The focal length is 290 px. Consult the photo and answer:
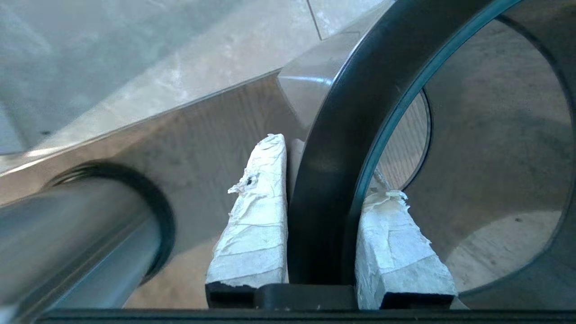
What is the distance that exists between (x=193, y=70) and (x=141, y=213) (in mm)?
255

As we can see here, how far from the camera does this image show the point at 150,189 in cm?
51.6

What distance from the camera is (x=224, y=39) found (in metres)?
0.500

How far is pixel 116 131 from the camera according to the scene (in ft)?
1.625

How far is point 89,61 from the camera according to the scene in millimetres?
474

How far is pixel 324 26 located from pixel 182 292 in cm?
55.6

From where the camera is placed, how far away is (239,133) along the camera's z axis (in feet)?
1.714

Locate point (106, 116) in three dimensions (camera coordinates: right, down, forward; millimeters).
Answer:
(-309, -79, 490)

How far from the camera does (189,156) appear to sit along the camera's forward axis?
0.517 meters

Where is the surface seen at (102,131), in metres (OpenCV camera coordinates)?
(-0.318, -0.055, 0.492)

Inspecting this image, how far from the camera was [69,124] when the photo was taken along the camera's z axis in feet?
1.577

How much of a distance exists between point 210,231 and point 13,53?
0.426 metres

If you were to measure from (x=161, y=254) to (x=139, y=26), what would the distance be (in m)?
0.397

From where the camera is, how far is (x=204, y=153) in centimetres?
52.0
